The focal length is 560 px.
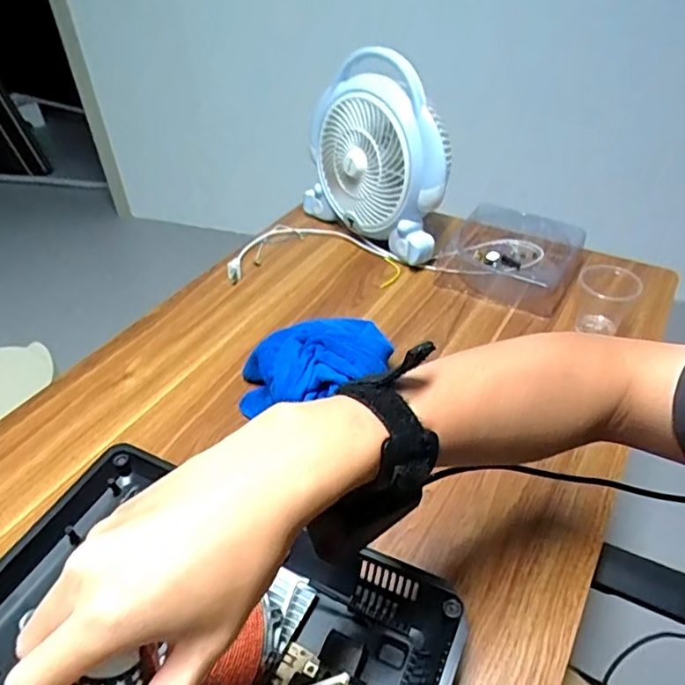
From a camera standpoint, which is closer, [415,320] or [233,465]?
[233,465]

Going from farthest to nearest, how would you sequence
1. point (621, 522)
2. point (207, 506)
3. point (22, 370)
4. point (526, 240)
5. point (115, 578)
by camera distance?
point (22, 370) → point (526, 240) → point (621, 522) → point (207, 506) → point (115, 578)

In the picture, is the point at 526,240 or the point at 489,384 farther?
the point at 526,240

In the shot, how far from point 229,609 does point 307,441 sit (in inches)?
3.05

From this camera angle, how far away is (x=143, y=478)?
1.705 feet

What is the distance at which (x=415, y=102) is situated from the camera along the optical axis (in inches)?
30.29

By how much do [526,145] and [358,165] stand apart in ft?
0.827

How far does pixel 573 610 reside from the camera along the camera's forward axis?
1.457 feet

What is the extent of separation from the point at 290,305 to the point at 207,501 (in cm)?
54.1

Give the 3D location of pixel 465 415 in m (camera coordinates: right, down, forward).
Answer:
(0.066, 0.039, 0.300)

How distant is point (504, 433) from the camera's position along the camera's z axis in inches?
12.52

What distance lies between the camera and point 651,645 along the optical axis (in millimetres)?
653

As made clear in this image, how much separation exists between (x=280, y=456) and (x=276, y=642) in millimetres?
207

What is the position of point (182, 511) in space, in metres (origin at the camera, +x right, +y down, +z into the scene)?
(-0.068, 0.072, 0.239)

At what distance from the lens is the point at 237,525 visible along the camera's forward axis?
23.7cm

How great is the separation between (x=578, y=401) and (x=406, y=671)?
0.233 metres

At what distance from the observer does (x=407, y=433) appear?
0.274m

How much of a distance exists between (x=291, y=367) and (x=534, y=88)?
1.169 ft

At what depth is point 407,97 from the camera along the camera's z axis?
2.515ft

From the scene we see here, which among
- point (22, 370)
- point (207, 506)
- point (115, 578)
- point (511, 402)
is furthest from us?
point (22, 370)

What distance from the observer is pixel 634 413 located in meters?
0.330

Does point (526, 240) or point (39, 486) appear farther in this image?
point (526, 240)

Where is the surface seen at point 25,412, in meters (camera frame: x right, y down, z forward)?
(-0.358, 0.079, 0.633)
